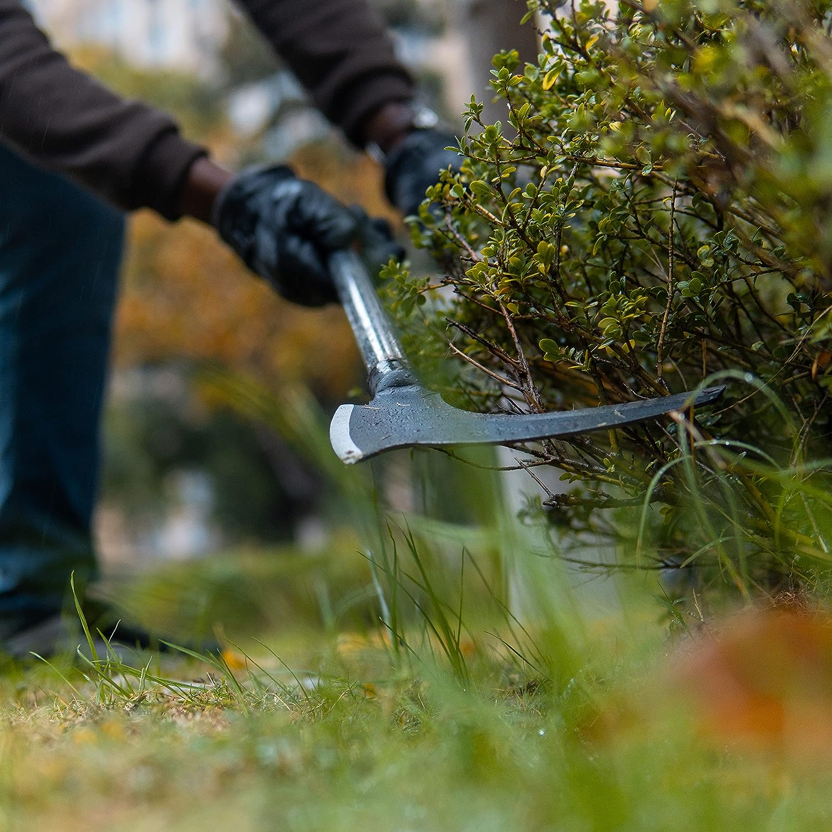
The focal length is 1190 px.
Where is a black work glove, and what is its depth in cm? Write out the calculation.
Location: (292, 231)
Endpoints: (217, 199), (385, 259)
Span in the image = √((385 - 217)² + (259 - 199)²) = 178 px
Actual span ≈ 14.4 cm
Depth = focal length × actual span / span in the image = 1190 × 14.4 / 178 = 96.3 cm
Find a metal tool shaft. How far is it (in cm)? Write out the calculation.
Location: (369, 323)
Endpoints: (339, 251), (396, 386)
Span in the image = √((396 - 339)² + (386 - 251)²) = 147 px
Actual span ≈ 9.5 cm
Depth = focal length × actual span / span in the image = 1190 × 9.5 / 147 = 76.9 cm
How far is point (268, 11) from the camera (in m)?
1.122
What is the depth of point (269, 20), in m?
1.123
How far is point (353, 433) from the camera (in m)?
0.648
